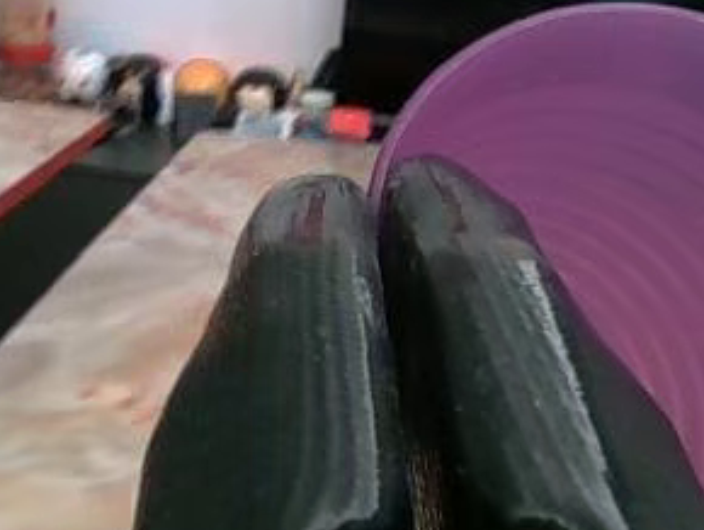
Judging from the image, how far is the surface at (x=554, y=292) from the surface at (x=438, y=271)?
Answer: 0.9 cm.
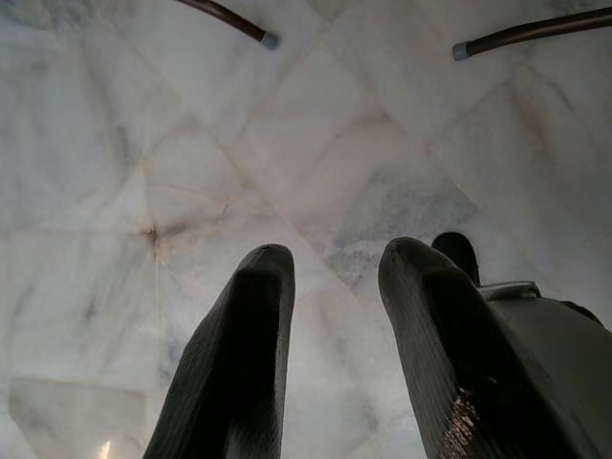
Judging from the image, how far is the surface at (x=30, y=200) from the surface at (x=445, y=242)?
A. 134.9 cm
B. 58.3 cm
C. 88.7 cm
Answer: C. 88.7 cm
